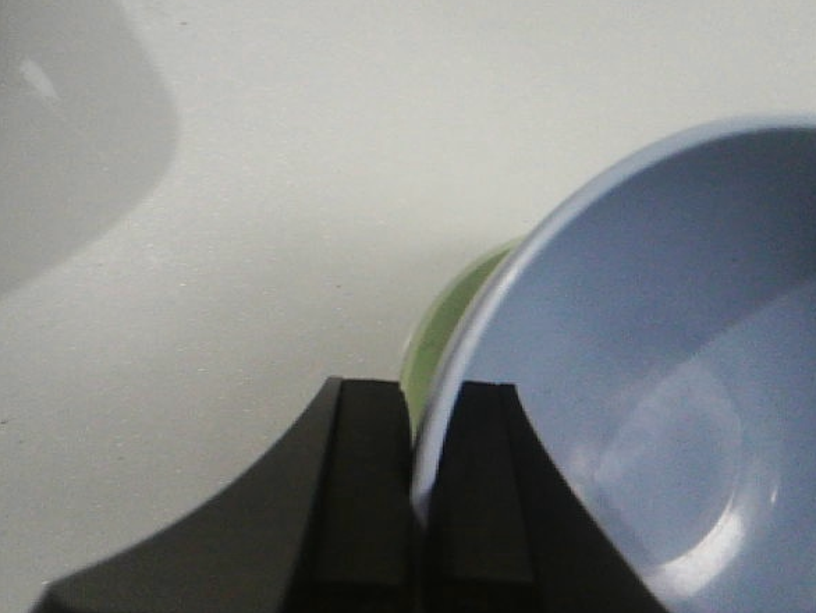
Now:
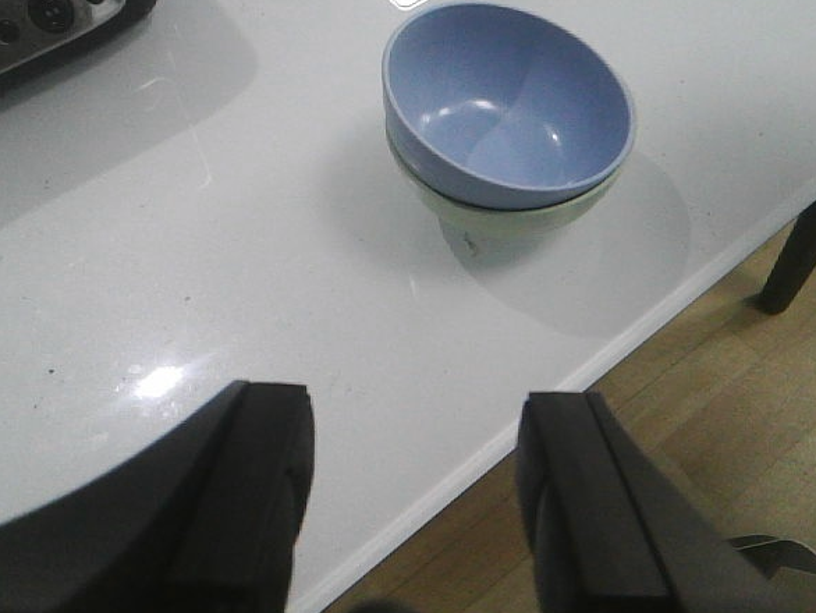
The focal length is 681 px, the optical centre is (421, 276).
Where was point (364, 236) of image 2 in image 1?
hidden
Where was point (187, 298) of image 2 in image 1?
hidden
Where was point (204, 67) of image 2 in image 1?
[81, 129]
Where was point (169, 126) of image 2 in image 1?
[32, 253]
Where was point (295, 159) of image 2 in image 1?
[241, 336]
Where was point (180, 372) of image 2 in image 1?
out of view
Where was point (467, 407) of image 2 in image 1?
out of view
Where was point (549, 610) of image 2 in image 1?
on the gripper
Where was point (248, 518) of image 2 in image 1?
on the gripper
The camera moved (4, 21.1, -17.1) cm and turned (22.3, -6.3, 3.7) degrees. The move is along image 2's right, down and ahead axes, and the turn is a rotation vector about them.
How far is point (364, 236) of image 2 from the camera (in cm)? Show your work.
In image 1: hidden, so can't triangulate
Estimated depth ≈ 39.8 cm
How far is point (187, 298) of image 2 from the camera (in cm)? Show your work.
In image 1: hidden, so can't triangulate
Estimated depth ≈ 38.3 cm
